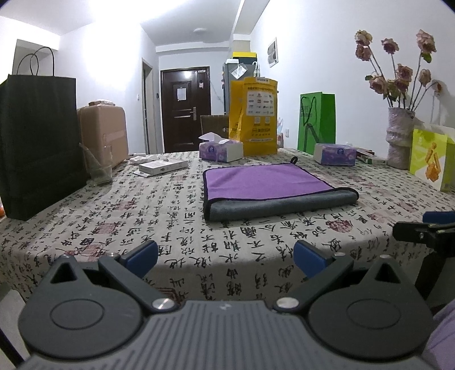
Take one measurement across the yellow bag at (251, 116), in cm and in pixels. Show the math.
Actual size: about 19.7 cm
Endpoints: (228, 116), (277, 116)
Apparent size = 277 - 228 = 49 px
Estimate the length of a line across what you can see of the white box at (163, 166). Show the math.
Actual size: about 16.1 cm
Endpoints: (139, 171), (188, 161)
Apparent size = sqrt((188 - 139)^2 + (171 - 161)^2) = 50 px
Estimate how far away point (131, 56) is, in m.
2.563
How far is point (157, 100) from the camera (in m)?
4.336
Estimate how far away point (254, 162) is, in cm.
71.3
